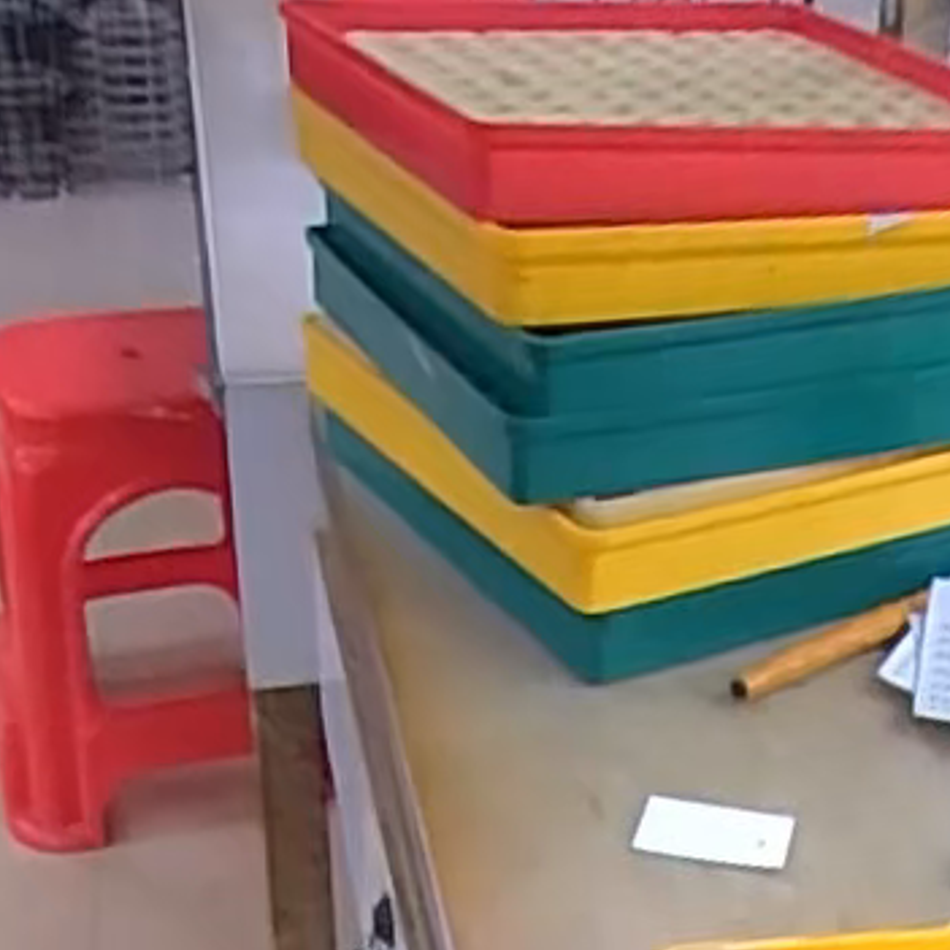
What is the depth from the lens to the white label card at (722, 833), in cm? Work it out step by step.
Opposite edges: (636, 822), (791, 847)
Real span across the line of sight ≈ 5.3 cm
Span in the image = √((791 − 636)² + (847 − 822)²) = 157 px
Focal length ≈ 1660 px
Depth = focal length × real span ÷ span in the image = 1660 × 5.3 ÷ 157 = 56.0 cm
